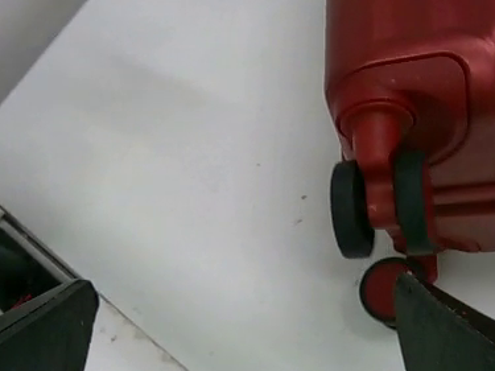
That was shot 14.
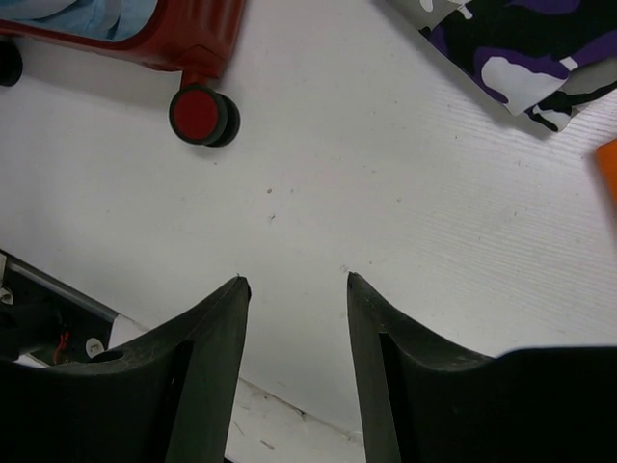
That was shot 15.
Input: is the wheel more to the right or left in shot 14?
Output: right
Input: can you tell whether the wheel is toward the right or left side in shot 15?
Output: left
